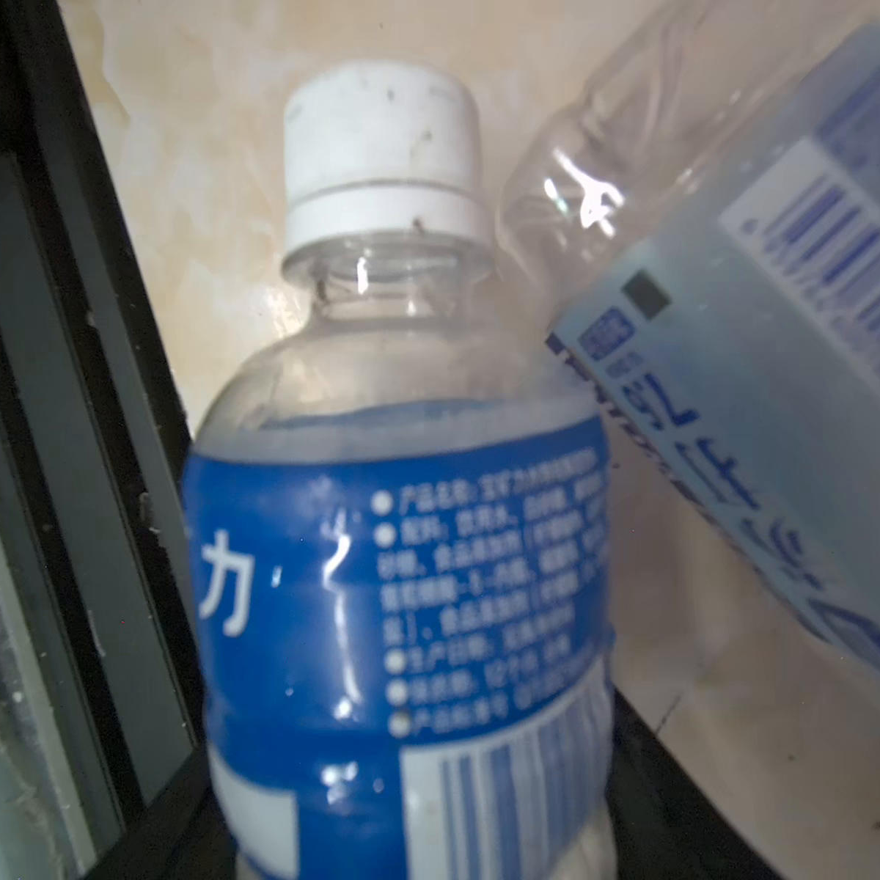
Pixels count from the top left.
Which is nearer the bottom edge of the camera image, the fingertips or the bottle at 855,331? the fingertips
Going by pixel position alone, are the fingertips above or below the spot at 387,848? above
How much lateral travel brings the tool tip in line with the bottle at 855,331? right 5.4 cm
